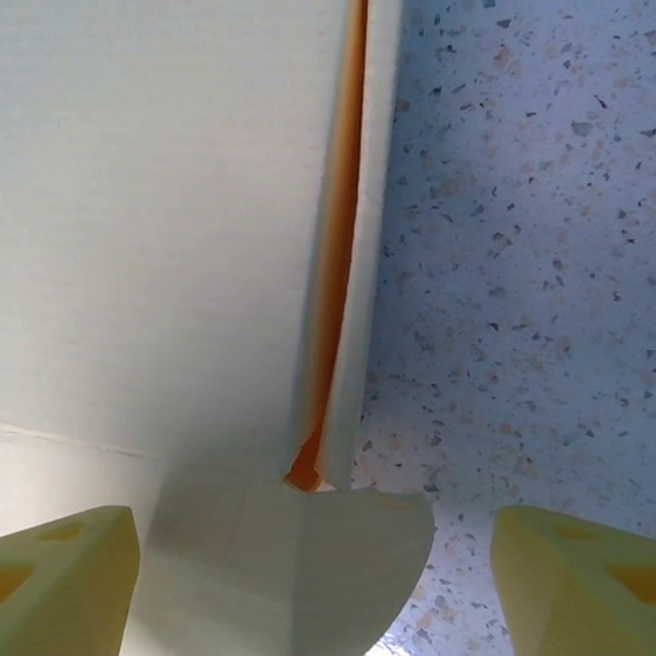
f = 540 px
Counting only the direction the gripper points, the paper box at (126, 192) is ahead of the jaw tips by 0.037 meters.
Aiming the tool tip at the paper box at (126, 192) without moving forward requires 0.036 meters left and 0.051 meters up.
